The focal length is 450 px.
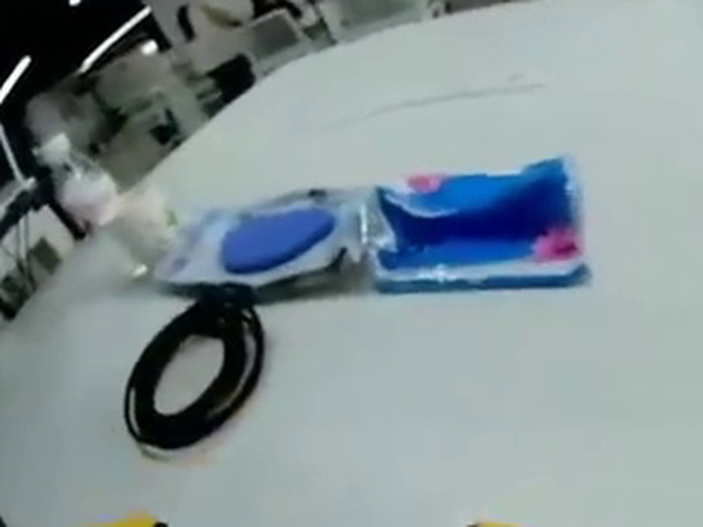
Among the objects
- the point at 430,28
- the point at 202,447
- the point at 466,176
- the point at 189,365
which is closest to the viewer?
the point at 202,447

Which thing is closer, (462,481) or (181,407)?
(462,481)

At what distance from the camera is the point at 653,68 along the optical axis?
0.374 m

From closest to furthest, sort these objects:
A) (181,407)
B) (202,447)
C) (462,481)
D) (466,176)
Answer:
(462,481), (202,447), (181,407), (466,176)

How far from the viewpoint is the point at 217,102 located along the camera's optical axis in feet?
12.349

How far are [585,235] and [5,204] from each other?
764 millimetres

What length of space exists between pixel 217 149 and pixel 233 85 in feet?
9.009

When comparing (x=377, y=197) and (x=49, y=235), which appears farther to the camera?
(x=49, y=235)

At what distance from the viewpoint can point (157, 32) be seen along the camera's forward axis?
421.3cm

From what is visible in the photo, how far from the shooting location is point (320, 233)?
1.093 ft

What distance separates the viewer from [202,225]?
41.0cm

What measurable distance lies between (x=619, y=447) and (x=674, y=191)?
0.182 meters

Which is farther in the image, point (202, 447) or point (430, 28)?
point (430, 28)

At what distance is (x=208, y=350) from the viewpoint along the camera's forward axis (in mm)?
292

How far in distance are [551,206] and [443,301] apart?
0.278 ft

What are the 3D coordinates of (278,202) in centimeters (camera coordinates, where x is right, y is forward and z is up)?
(-6.6, 40.6, 5.7)

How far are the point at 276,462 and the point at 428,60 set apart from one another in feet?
2.067

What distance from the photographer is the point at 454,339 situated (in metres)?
0.219

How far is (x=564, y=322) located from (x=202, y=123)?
421.2 cm

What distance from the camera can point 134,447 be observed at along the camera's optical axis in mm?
243

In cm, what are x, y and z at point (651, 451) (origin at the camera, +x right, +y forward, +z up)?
(11.9, 13.4, -6.7)

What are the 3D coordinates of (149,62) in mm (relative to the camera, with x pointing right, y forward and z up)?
(-2167, 4275, 2317)

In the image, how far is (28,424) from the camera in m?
0.315
